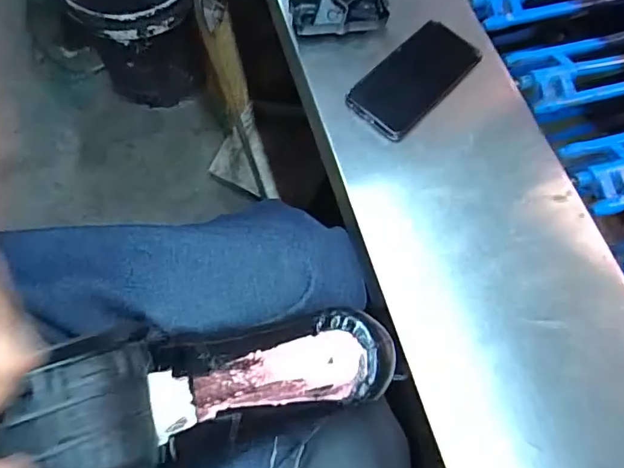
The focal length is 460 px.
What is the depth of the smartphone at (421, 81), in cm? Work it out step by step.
Edges: (367, 122), (458, 35)
Physical span across the line of sight: about 14.3 cm
Span in the image = sqrt((458 - 367)^2 + (122 - 35)^2) = 126 px
Distance = focal length * physical span / span in the image = 460 * 14.3 / 126 = 52.2 cm
